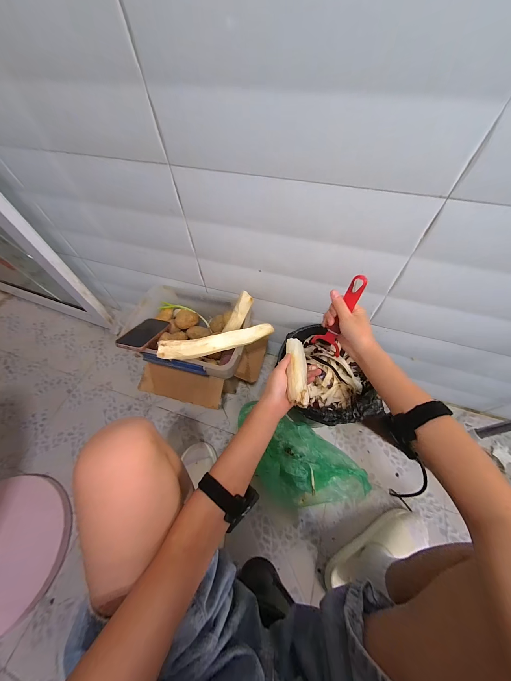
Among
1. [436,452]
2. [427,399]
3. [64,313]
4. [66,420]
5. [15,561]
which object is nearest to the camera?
[436,452]

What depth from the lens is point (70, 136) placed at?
60.9 centimetres

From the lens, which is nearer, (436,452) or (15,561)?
(436,452)

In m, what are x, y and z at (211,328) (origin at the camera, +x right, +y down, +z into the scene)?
(-0.133, -0.035, 0.712)

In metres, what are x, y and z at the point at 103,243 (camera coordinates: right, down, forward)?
(-0.494, -0.317, 0.767)

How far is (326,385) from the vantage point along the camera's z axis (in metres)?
0.588

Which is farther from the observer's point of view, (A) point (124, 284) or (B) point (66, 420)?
(A) point (124, 284)

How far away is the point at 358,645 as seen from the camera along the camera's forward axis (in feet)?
0.904

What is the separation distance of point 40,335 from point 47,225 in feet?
1.828

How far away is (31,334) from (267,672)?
1292 mm

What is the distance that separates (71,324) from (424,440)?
1.308m

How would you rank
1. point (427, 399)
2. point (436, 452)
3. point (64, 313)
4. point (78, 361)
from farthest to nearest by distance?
1. point (64, 313)
2. point (78, 361)
3. point (427, 399)
4. point (436, 452)

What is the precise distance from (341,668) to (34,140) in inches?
44.13

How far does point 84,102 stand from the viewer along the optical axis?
1.974 ft

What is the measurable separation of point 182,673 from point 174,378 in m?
0.513

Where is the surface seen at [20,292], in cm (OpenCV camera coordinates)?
(-106.6, -21.9, 107.0)

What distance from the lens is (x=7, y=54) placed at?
0.484 meters

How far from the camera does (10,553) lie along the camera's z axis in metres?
0.590

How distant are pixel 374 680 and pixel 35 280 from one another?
4.156ft

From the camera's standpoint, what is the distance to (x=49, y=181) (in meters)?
0.627

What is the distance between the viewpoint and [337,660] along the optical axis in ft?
0.970

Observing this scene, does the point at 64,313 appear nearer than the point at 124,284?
No

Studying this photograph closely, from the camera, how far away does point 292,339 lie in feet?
1.673
